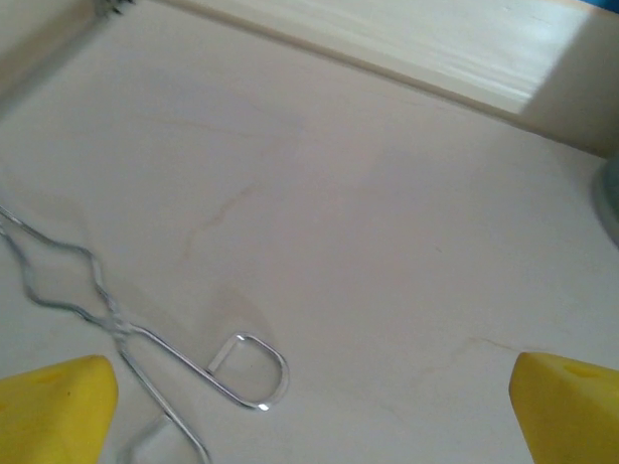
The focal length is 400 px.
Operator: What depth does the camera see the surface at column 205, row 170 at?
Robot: 0.327 m
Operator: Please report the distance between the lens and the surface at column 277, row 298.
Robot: 0.277 m
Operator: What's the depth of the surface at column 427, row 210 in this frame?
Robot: 0.359 m
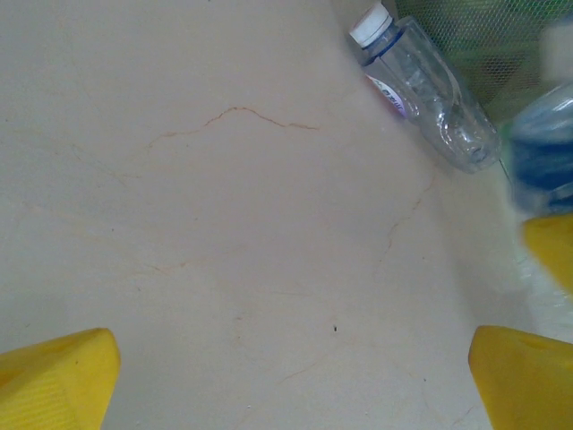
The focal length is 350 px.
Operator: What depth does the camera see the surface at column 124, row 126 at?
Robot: 0.180 m
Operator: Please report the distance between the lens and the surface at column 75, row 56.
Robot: 0.174 m
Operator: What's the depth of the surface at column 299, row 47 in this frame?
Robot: 0.274 m
